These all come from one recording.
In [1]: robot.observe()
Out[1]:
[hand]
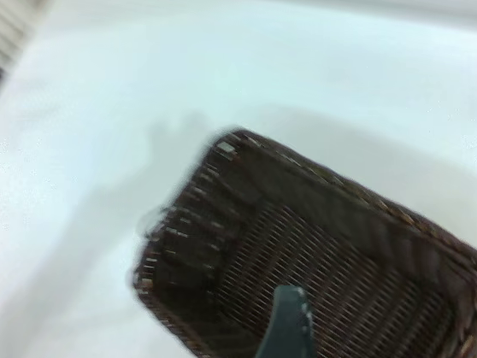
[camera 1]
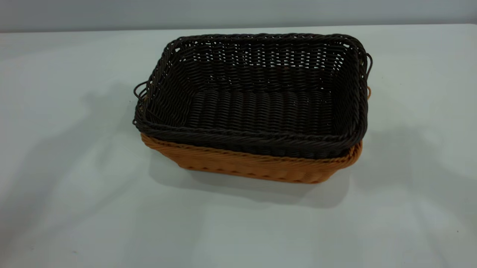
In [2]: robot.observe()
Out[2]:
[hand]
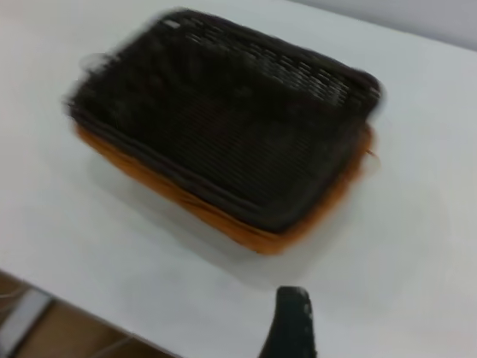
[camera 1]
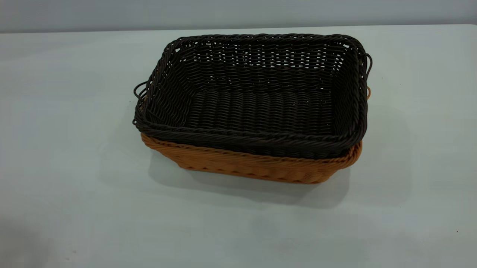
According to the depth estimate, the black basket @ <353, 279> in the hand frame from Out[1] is 53.4 cm from the camera.
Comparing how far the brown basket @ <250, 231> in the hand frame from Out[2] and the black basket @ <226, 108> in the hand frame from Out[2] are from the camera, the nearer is the brown basket.
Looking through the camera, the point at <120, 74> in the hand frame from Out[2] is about 62.1 cm away.
